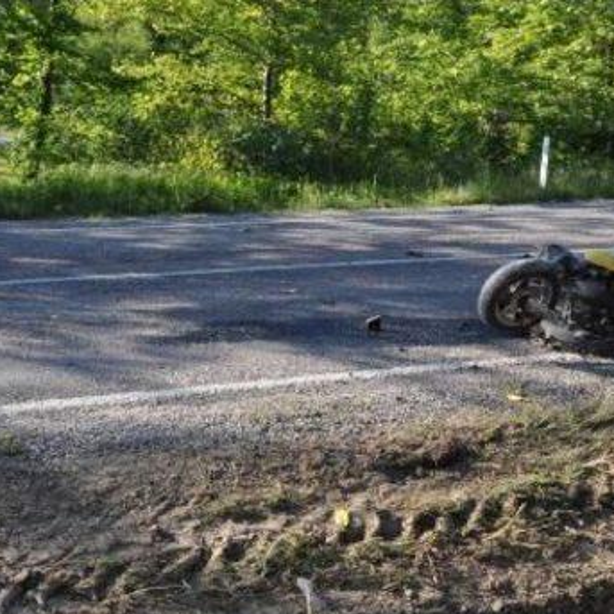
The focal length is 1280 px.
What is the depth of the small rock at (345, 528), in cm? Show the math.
Endpoints: (345, 506), (345, 544)
Physical span ~ 14.6 cm
Apparent span = 544 - 506 = 38 px
Depth = focal length * physical span / apparent span = 1280 * 14.6 / 38 = 491.8 cm
